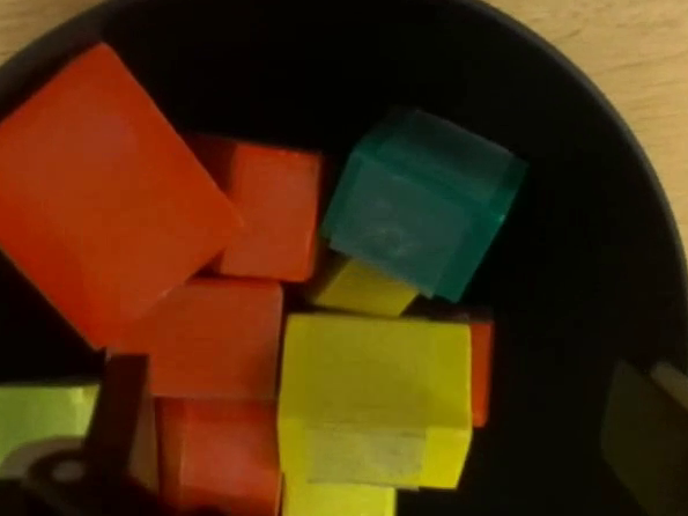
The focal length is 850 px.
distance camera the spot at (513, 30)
16.5 cm
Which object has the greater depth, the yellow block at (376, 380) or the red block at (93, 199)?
The yellow block
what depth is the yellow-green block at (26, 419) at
18.1 cm
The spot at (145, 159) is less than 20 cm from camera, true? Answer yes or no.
Yes
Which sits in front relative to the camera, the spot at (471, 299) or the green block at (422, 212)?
The green block at (422, 212)
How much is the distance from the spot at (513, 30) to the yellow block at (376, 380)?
7.6 cm
